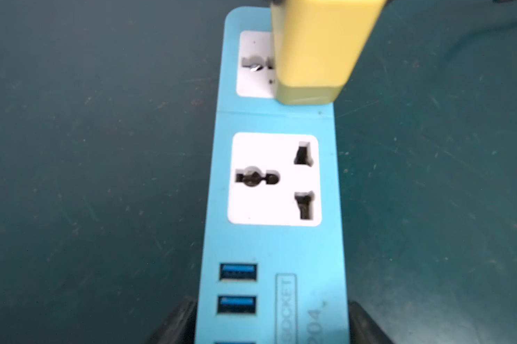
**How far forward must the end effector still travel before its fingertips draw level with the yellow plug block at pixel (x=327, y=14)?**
14 mm

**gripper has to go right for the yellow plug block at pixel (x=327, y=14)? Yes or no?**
yes

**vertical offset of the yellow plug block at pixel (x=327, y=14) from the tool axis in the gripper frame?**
up: 98 mm

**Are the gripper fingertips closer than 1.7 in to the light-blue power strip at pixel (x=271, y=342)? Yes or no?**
yes

